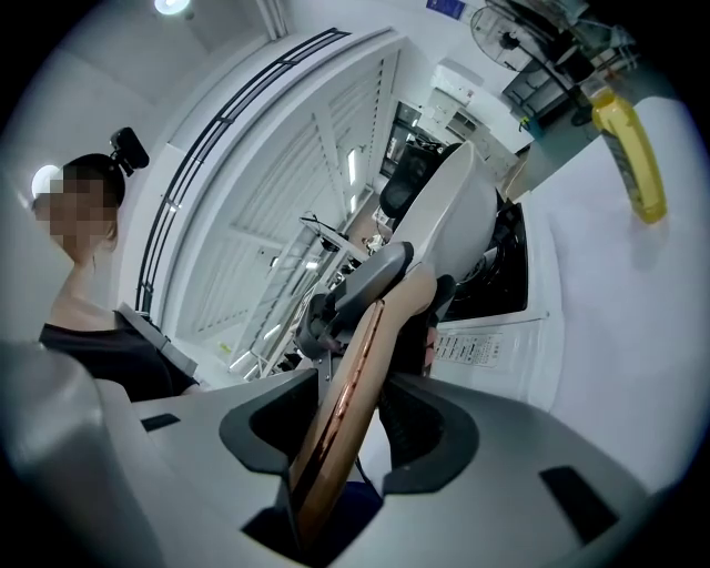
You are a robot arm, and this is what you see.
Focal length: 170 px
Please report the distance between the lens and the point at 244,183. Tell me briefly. 135 centimetres.
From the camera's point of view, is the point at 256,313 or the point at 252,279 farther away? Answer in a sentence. I'd go with the point at 252,279.
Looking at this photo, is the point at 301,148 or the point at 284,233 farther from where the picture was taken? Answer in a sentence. I think the point at 284,233.
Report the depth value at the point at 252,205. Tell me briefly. About 194 centimetres from the camera.
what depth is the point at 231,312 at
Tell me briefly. Maybe 307 centimetres.
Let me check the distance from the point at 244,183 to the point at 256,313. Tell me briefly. roughly 132 centimetres
